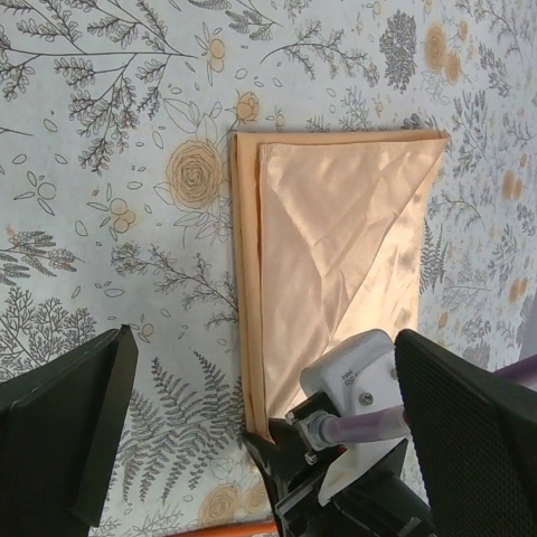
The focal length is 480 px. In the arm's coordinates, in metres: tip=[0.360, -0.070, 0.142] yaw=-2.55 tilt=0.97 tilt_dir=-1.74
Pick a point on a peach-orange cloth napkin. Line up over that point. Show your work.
Peach-orange cloth napkin: pixel (330, 189)
Going straight down, the gripper lands at: (77, 268)
Gap right in the picture ≈ 0.181 m
Gap up in the picture ≈ 0.033 m
Picture right, in the arm's axes = (cos(yaw), sin(yaw)) = (cos(-2.55), sin(-2.55)) = (-0.830, -0.558)
Picture up, in the arm's axes = (-sin(yaw), cos(yaw)) = (0.558, -0.830)
Move = gap right × picture right + gap up × picture up = 0.181 × (-0.830, -0.558) + 0.033 × (0.558, -0.830) = (-0.132, -0.128) m
New position = tip + move = (0.360, -0.070) + (-0.132, -0.128) = (0.228, -0.198) m
Length of the move = √((-0.132)² + (-0.128)²) = 0.184 m
Lined up before the move (within 0.02 m)? 0.184 ≥ 0.02, so no
